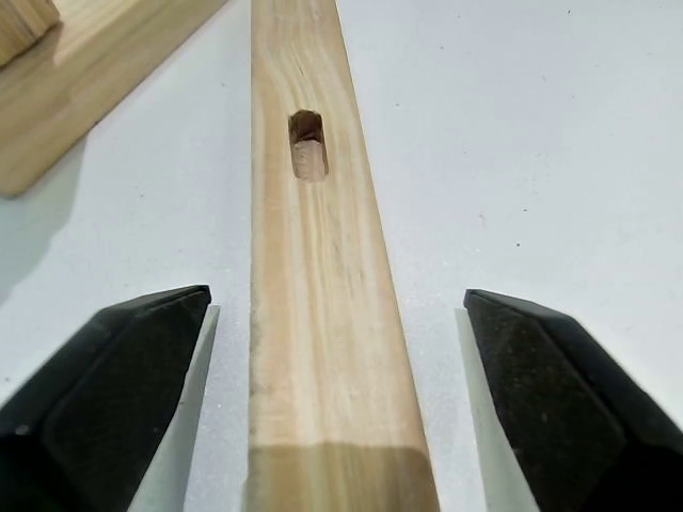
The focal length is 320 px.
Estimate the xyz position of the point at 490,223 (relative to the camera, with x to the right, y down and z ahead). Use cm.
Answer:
(5.3, -1.8, 11.5)

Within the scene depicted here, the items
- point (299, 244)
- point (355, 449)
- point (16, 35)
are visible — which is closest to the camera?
point (355, 449)

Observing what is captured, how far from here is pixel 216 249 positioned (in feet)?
0.356

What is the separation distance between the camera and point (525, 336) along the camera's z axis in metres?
0.068

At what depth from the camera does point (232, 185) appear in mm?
121

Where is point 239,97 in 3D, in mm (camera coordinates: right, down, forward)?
(-44, -77, 141)

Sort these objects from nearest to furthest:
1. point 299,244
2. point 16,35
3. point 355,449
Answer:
point 355,449 < point 299,244 < point 16,35

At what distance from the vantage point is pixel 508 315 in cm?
7.4

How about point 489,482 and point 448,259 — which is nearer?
point 489,482

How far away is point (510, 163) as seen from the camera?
12.6 cm

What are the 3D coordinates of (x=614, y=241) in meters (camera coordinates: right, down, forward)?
(0.095, -0.011, 0.112)

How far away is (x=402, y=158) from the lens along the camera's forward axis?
0.126 m

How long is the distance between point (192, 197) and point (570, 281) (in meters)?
0.132

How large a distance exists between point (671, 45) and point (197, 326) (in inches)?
10.41

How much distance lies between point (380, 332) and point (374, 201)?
0.039 meters

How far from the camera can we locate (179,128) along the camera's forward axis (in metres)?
0.134

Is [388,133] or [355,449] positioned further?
[388,133]

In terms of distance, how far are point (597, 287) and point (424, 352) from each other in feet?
0.205

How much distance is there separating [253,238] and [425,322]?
0.056m

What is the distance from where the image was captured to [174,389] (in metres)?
0.079

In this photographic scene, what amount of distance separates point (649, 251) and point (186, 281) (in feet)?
0.513

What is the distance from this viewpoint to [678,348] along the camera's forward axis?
0.096 m
